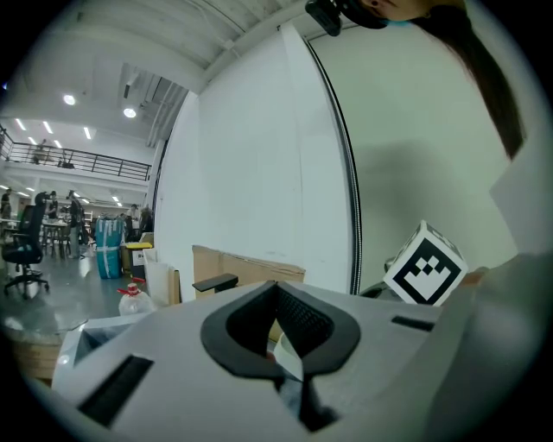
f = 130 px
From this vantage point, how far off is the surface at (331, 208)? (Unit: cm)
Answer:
Approximately 24.0 cm.
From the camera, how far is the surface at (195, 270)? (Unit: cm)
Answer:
Approximately 58.0 cm.
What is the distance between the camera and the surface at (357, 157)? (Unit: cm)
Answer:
Approximately 39.2 cm.
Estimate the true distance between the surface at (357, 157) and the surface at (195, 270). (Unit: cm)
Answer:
Approximately 86.8 cm.
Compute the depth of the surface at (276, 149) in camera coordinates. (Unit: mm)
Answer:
Approximately 354 mm.
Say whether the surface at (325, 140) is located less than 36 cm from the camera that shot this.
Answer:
Yes.
